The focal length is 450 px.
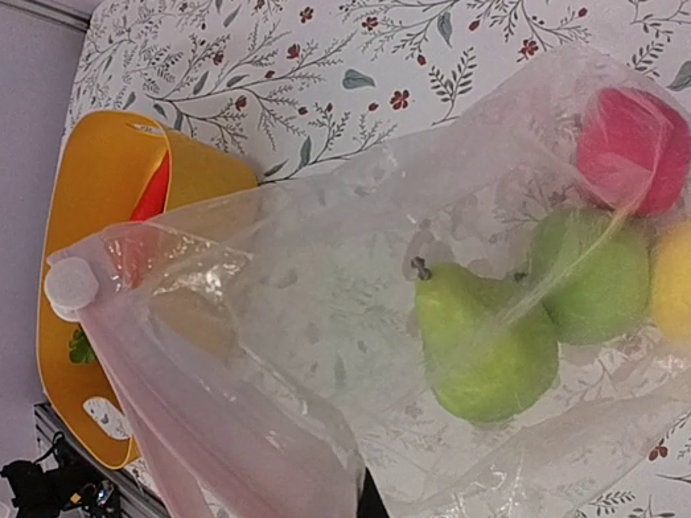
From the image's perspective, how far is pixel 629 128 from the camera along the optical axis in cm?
21.3

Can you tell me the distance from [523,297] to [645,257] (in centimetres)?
7.4

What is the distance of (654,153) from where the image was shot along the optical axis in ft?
0.67

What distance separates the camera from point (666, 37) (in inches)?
9.05

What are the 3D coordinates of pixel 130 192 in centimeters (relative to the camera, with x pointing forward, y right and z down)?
(46.5, -24.3, -7.5)

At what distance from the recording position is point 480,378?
0.713 feet

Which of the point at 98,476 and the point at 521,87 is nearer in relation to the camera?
the point at 521,87

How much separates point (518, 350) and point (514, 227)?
0.08m

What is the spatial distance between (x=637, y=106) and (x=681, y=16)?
0.11 meters

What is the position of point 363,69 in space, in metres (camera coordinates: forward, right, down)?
(0.350, 0.016, -0.156)

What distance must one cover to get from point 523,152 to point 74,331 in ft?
1.56

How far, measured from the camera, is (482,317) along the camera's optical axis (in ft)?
0.74

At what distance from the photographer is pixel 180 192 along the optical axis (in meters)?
0.30

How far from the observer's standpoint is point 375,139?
1.126 ft

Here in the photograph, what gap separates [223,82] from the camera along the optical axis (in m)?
0.43

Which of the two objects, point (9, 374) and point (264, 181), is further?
point (9, 374)

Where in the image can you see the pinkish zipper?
[185, 435]

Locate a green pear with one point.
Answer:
(485, 346)

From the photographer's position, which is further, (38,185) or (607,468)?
(38,185)
